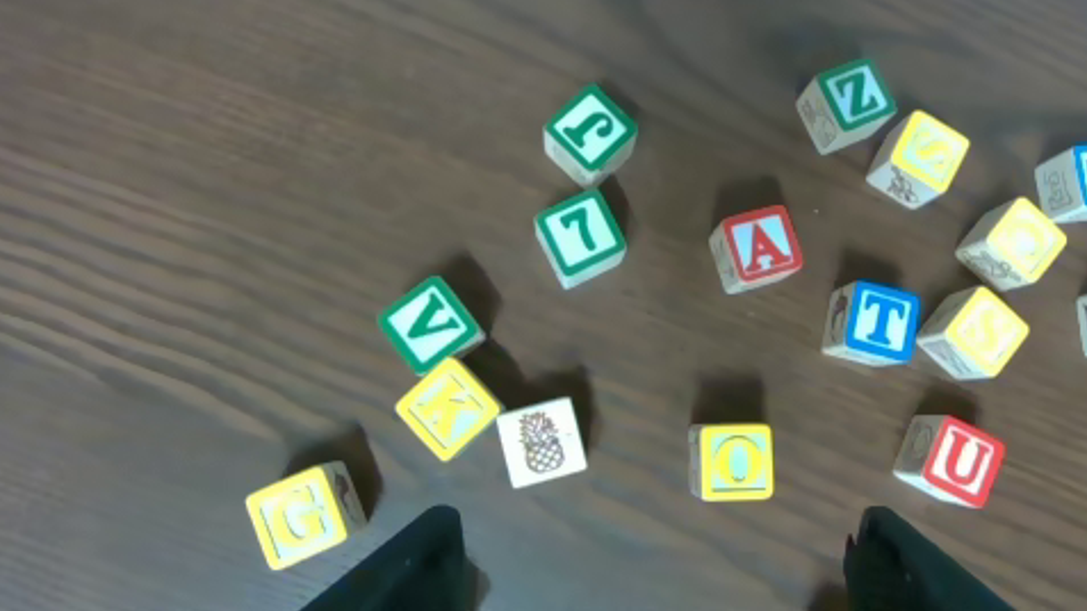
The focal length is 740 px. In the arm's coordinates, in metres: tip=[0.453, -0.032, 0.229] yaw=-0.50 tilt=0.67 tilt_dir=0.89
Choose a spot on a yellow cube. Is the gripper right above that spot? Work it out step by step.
Yellow cube: at (447, 409)
Going straight down, the gripper lands at: (574, 472)
Gap right in the picture ≈ -0.051 m
Gap up in the picture ≈ 0.024 m
Picture right, in the arm's axes = (cos(yaw), sin(yaw)) = (cos(-0.50), sin(-0.50)) = (0.878, -0.479)
Picture up, in the arm's axes = (-sin(yaw), cos(yaw)) = (0.479, 0.878)
Move = gap right · picture right + gap up · picture up = -0.051 · (0.878, -0.479) + 0.024 · (0.479, 0.878) = (-0.033, 0.046) m
New position = tip + move = (0.453, -0.032) + (-0.033, 0.046) = (0.420, 0.014) m
Distance to move = √((-0.033)² + 0.046²) = 0.057 m
Lined up (within 0.02 m)? 0.057 ≥ 0.02, so no
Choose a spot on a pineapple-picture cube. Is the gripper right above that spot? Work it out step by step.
Pineapple-picture cube: at (543, 447)
Going straight down, the gripper lands at: (574, 472)
Gap right in the picture ≈ -0.013 m
Gap up in the picture ≈ 0.010 m
Picture right, in the arm's axes = (cos(yaw), sin(yaw)) = (cos(-0.50), sin(-0.50)) = (0.878, -0.479)
Picture up, in the arm's axes = (-sin(yaw), cos(yaw)) = (0.479, 0.878)
Move = gap right · picture right + gap up · picture up = -0.013 · (0.878, -0.479) + 0.010 · (0.479, 0.878) = (-0.007, 0.015) m
New position = tip + move = (0.453, -0.032) + (-0.007, 0.015) = (0.446, -0.017) m
Distance to move = √((-0.007)² + 0.015²) = 0.017 m
Lined up (within 0.02 m)? 0.017 < 0.02, so yes
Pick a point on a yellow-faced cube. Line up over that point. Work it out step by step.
Yellow-faced cube: at (730, 447)
Going straight down, the gripper lands at: (574, 472)
Gap right in the picture ≈ 0.063 m
Gap up in the picture ≈ 0.010 m
Picture right, in the arm's axes = (cos(yaw), sin(yaw)) = (cos(-0.50), sin(-0.50)) = (0.878, -0.479)
Picture up, in the arm's axes = (-sin(yaw), cos(yaw)) = (0.479, 0.878)
Move = gap right · picture right + gap up · picture up = 0.063 · (0.878, -0.479) + 0.010 · (0.479, 0.878) = (0.060, -0.021) m
New position = tip + move = (0.453, -0.032) + (0.060, -0.021) = (0.513, -0.053) m
Distance to move = √(0.060² + (-0.021)²) = 0.064 m
Already lined up (within 0.02 m)? 0.064 ≥ 0.02, so no
